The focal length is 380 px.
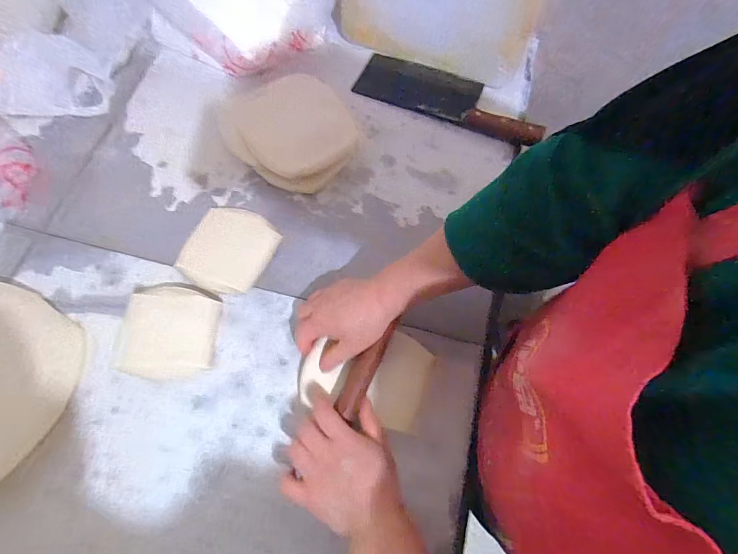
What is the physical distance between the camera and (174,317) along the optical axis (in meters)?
0.42

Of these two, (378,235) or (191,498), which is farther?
(378,235)

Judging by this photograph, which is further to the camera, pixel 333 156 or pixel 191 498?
pixel 333 156

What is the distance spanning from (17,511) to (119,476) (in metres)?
0.09

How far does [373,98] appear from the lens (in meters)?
0.59

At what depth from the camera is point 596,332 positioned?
219mm

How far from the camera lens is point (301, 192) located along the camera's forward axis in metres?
0.52

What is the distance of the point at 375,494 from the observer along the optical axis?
0.32 metres

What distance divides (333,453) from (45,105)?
0.63 meters

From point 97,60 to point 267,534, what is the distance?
0.71 metres

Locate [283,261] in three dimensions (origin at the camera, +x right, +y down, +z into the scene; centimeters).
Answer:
(-11.2, -2.1, 49.1)

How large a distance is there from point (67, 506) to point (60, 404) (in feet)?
0.35

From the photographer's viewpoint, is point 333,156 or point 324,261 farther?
point 333,156

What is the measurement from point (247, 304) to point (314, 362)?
0.12m

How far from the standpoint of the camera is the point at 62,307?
1.516ft

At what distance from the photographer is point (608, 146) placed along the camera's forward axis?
0.815ft

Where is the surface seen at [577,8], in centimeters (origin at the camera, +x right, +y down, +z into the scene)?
(31.3, -40.4, 56.4)

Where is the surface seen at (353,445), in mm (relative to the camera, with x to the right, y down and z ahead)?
(-14, 157, 349)

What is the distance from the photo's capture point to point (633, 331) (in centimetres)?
19.3

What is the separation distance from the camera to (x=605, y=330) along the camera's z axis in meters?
0.21

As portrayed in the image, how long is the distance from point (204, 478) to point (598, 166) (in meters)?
0.46
